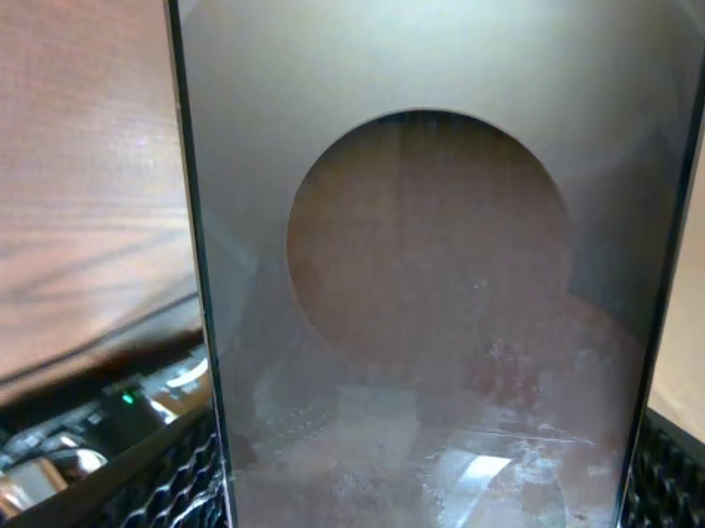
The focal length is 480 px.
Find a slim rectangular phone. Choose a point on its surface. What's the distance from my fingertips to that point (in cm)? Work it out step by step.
Where the fingertips would meet: pixel (420, 431), depth ≈ 9.5 cm
Slim rectangular phone: pixel (443, 137), depth ≈ 7.2 cm
Ahead = object depth - fingertip depth = 7.2 - 9.5 = -2.3 cm
Right of the fingertips ≈ 0.4 cm
Down from the fingertips ≈ -5.2 cm
Distance = √(ahead² + right² + down²) = √((-2.3)² + 0.4² + (-5.2)²) = 5.7 cm
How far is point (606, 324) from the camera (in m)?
0.08
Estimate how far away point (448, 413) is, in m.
0.08
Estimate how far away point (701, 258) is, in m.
0.82
